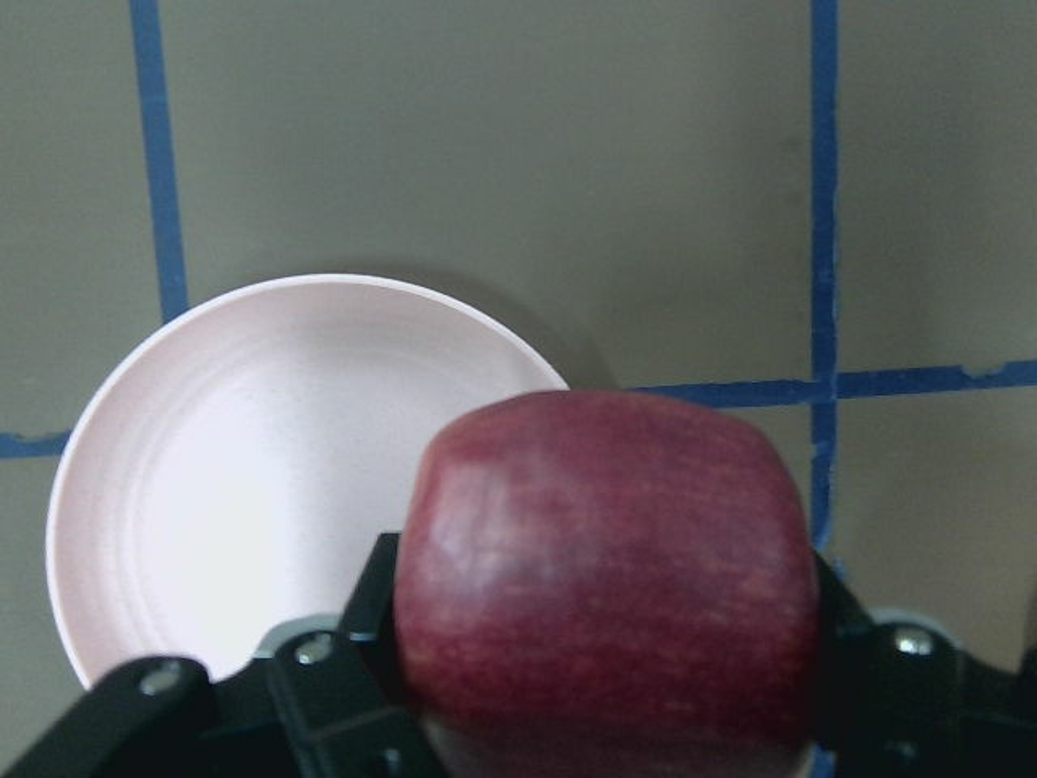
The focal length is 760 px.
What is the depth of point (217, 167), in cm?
27.5
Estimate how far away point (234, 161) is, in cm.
27.5
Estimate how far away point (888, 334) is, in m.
0.289
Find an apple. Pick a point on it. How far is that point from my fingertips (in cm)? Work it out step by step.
Where the fingertips would meet: pixel (586, 570), depth ~ 15.9 cm
Apple: pixel (606, 607), depth ~ 11.1 cm
Forward = object depth - fingertip depth = 11.1 - 15.9 = -4.8 cm
Right of the fingertips ~ 0.0 cm
Down from the fingertips ~ -0.6 cm
Distance = sqrt(forward**2 + right**2 + down**2) = sqrt((-4.8)**2 + 0.0**2 + (-0.6)**2) = 4.8 cm
